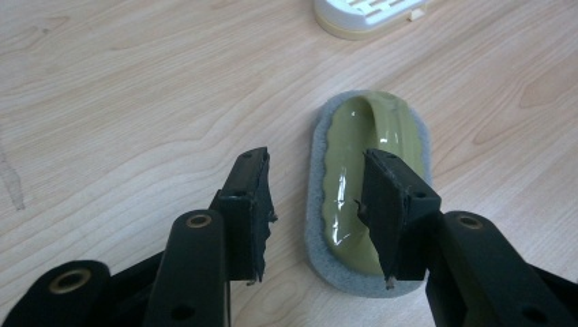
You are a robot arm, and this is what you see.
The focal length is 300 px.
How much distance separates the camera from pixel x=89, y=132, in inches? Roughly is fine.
Looks like 8 inches.
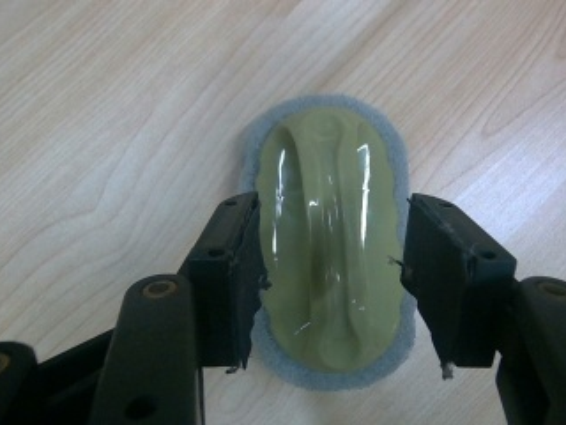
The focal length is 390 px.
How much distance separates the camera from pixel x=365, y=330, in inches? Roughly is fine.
Looks like 6 inches.
